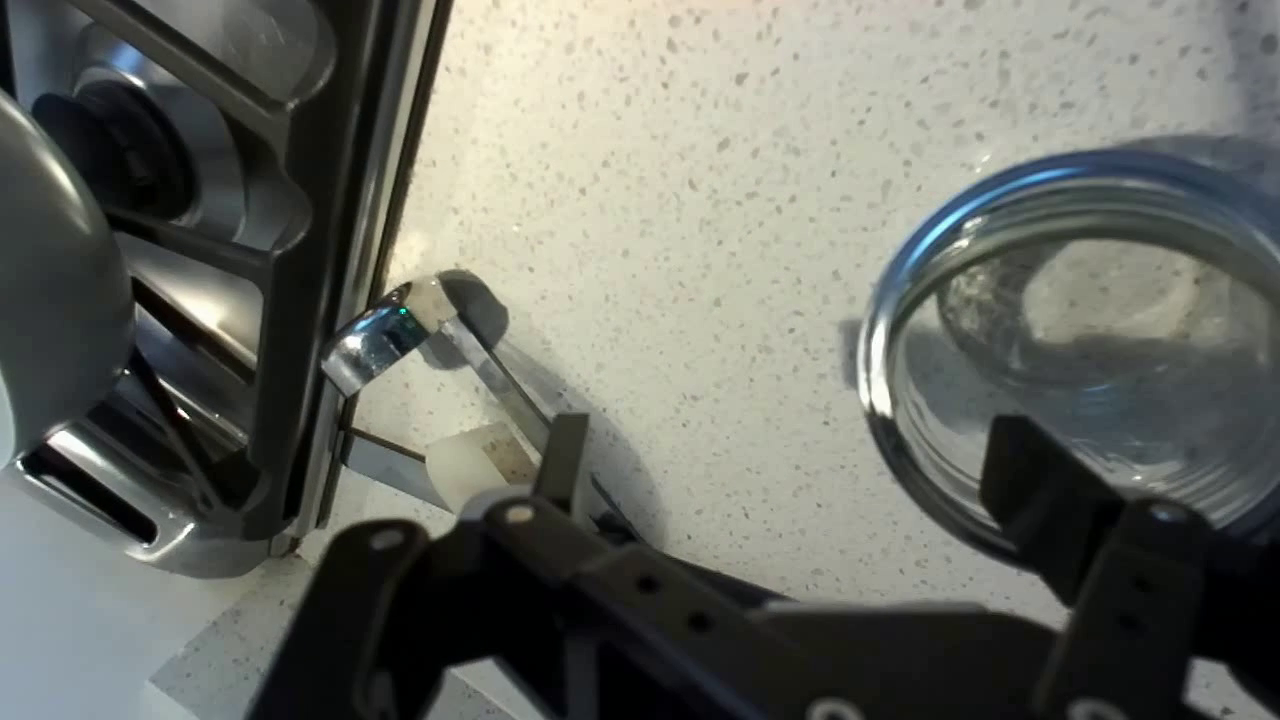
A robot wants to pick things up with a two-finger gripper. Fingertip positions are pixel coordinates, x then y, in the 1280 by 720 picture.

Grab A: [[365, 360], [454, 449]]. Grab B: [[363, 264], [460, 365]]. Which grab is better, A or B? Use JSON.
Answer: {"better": "B", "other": "slips"}

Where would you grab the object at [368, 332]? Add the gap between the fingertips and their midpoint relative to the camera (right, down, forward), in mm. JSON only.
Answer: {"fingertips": [[368, 277], [443, 363]], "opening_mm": 43, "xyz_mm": [-93, -16, 287]}

